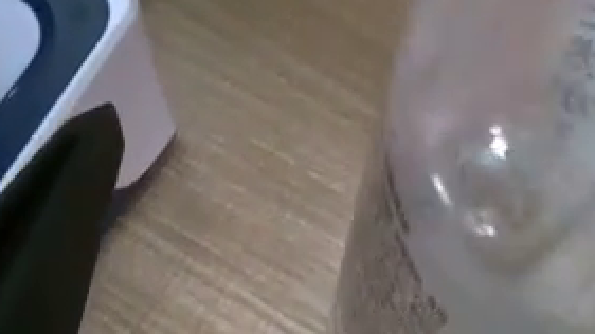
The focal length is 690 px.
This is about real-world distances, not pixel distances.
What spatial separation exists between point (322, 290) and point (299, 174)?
0.036 m

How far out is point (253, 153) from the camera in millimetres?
213

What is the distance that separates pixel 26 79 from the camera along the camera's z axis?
14.7cm

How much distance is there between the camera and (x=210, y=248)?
0.658 feet

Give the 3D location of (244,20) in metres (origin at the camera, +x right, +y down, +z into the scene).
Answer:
(-0.018, -0.050, 0.235)

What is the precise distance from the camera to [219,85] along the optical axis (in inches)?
8.84

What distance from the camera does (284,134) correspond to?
0.710ft

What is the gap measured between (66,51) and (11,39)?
1.4 centimetres

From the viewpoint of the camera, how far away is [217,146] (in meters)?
0.215

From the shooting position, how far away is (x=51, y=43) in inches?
5.90

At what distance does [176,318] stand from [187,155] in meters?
0.050

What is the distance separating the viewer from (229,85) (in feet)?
0.736

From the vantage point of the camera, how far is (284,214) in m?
0.206

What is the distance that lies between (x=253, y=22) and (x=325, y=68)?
3.0 cm

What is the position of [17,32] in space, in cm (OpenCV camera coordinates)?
(-6.1, -2.9, 15.3)

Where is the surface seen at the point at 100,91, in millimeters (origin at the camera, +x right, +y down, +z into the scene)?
(-43, -17, 155)
